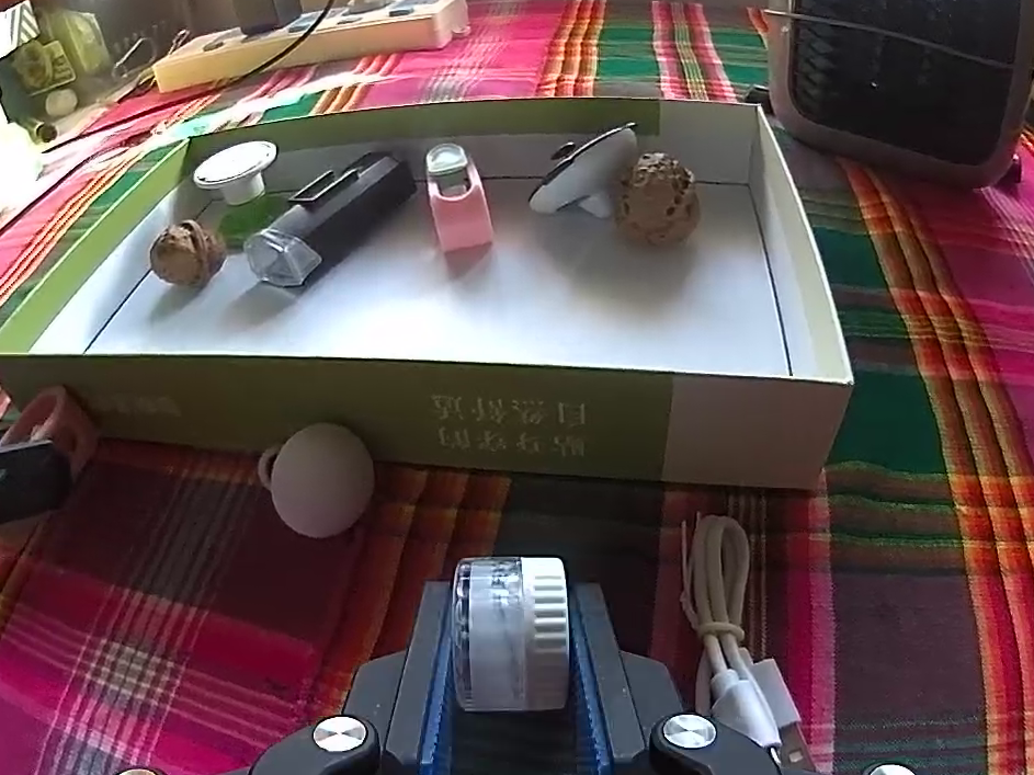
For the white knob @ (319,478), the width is 2.5 cm.
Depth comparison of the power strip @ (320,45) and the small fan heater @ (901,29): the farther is the power strip.
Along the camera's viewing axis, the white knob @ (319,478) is 14.3 cm out.
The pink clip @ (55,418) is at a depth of 15.7 cm.
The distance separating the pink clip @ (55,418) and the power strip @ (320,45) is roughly 37.7 cm.
